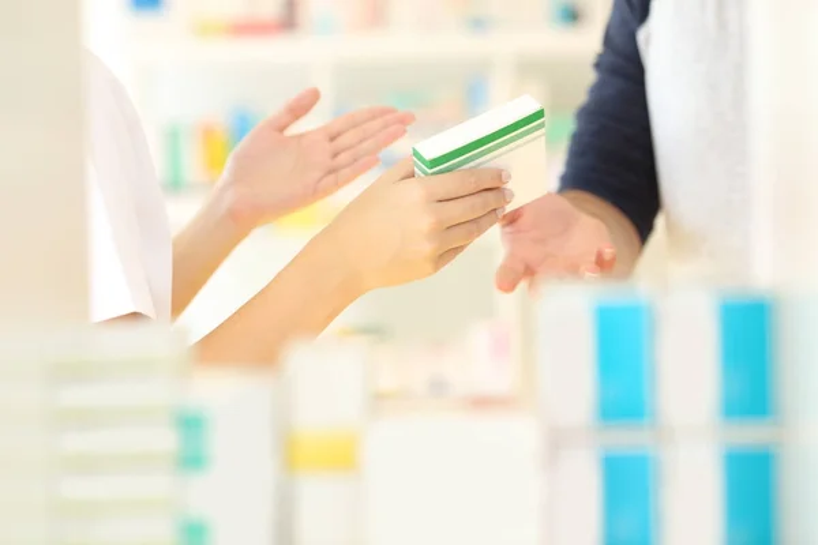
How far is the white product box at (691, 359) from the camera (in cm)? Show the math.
Opposite edges: (687, 290), (686, 427)
True size ~ 8.6 cm
Apparent size = sqrt((687 - 686)**2 + (427 - 290)**2) = 137 px
Focal length ~ 1980 px
Distance from the camera = focal length * true size / apparent size = 1980 * 8.6 / 137 = 124.3 cm
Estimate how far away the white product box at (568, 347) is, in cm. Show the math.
Opposite edges: (563, 285), (566, 427)
True size ~ 8.9 cm
Apparent size = sqrt((566 - 563)**2 + (427 - 285)**2) = 142 px
Distance from the camera = focal length * true size / apparent size = 1980 * 8.9 / 142 = 124.1 cm
